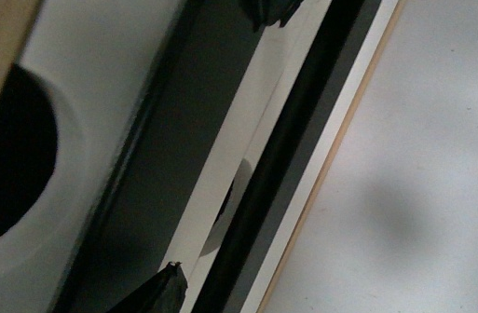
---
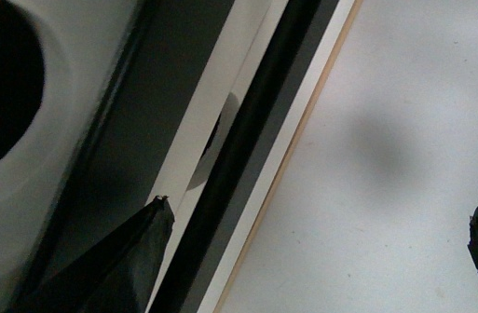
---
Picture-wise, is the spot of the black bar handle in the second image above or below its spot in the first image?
above
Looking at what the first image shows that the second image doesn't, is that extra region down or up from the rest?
up
